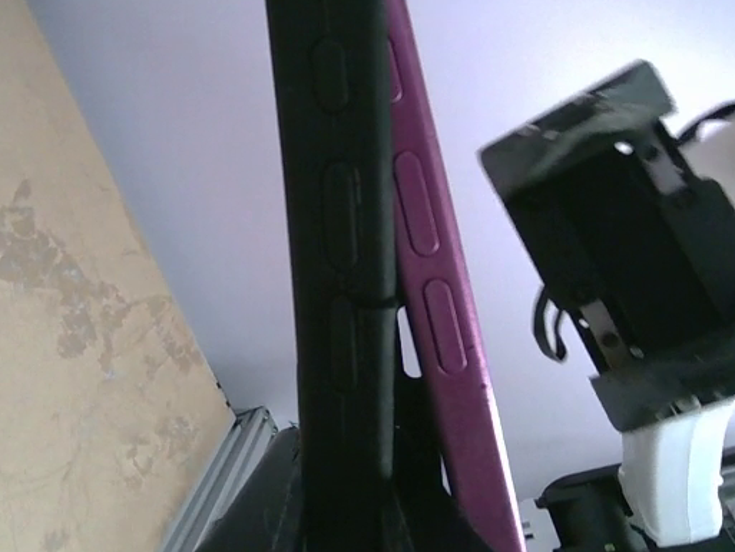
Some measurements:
- nearest to cam (the surface at (16,56)|the surface at (676,70)): the surface at (16,56)
- the surface at (113,462) z-depth: 0.493 metres
- the surface at (548,6) camera range: 0.651 metres
- lens-to-surface at (47,346) distance: 0.463 metres
- the surface at (570,463) behind the surface at (487,85) (depth): 0.157 metres
